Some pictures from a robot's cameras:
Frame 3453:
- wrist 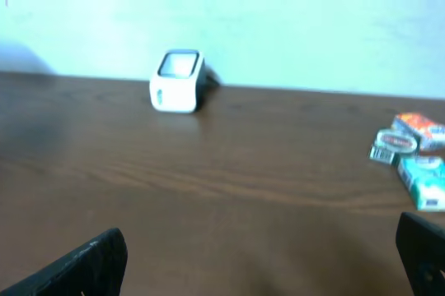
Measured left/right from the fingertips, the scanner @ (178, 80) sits 13.6cm left.
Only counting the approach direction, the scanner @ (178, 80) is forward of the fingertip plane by 41.4cm.
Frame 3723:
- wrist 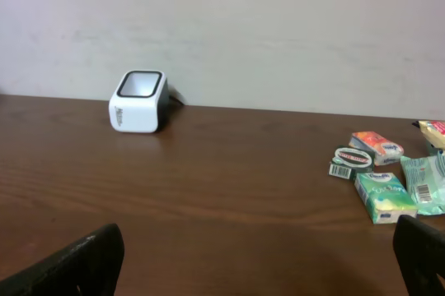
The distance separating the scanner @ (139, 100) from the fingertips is 44.6cm.
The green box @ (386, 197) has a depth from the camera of 33.2cm.
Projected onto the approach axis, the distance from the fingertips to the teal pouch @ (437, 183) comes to 23.1cm.
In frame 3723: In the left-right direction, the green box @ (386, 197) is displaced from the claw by 16.7cm right.
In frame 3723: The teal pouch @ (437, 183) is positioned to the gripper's right.
